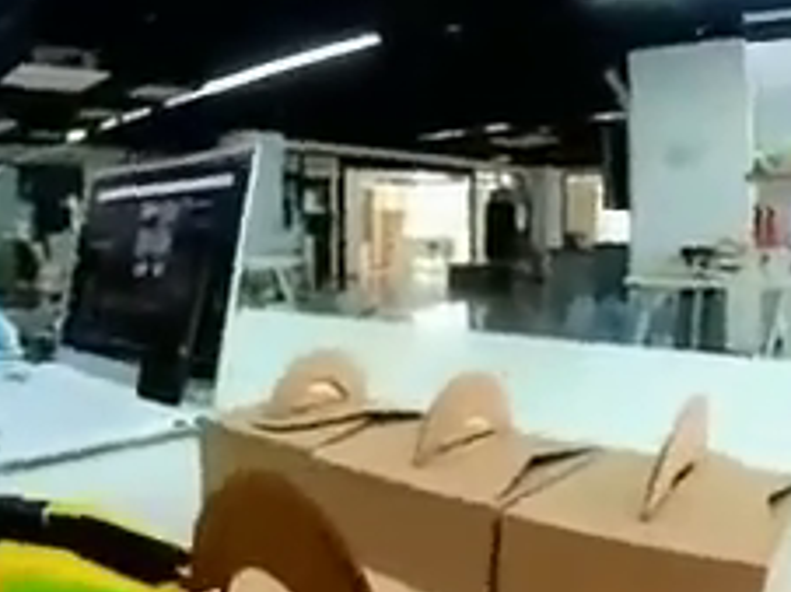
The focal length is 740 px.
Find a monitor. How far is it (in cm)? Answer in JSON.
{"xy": [162, 222], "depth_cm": 76.7}
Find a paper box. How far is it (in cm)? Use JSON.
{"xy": [659, 548], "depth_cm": 20.5}
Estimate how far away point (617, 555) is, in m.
0.215
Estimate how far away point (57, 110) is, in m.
5.298
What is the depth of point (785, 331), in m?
2.838
